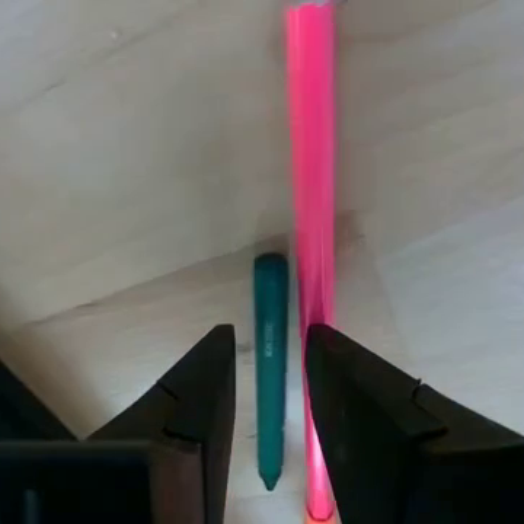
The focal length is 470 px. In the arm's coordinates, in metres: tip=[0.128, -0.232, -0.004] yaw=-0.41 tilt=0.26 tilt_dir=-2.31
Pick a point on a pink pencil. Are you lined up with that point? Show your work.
Pink pencil: pixel (307, 219)
Where the gripper would land: (267, 330)
Offset right in the picture ~ 0.007 m
Offset up in the picture ~ 0.030 m
Picture right, in the arm's axes = (cos(yaw), sin(yaw)) = (cos(-0.41), sin(-0.41)) = (0.917, -0.399)
Picture up, in the arm's axes = (-sin(yaw), cos(yaw)) = (0.399, 0.917)
Move = offset right * picture right + offset up * picture up = 0.007 * (0.917, -0.399) + 0.030 * (0.399, 0.917) = (0.018, 0.025) m
Target = tip + move = (0.128, -0.232) + (0.018, 0.025) = (0.146, -0.207) m
Distance to move = sqrt(0.018**2 + 0.025**2) = 0.031 m
Lined up (within 0.02 m)? 0.031 >= 0.02, so no
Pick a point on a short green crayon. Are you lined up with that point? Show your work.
Short green crayon: pixel (271, 366)
Where the gripper would land: (267, 330)
Offset right in the picture ~ 0.002 m
Offset up in the picture ~ -0.011 m
Picture right, in the arm's axes = (cos(yaw), sin(yaw)) = (cos(-0.41), sin(-0.41)) = (0.917, -0.399)
Picture up, in the arm's axes = (-sin(yaw), cos(yaw)) = (0.399, 0.917)
Move = offset right * picture right + offset up * picture up = 0.002 * (0.917, -0.399) + (-0.011) * (0.399, 0.917) = (-0.003, -0.011) m
Target = tip + move = (0.128, -0.232) + (-0.003, -0.011) = (0.125, -0.243) m
Distance to move = sqrt((-0.003)**2 + (-0.011)**2) = 0.011 m
Lined up (within 0.02 m)? 0.011 < 0.02, so yes
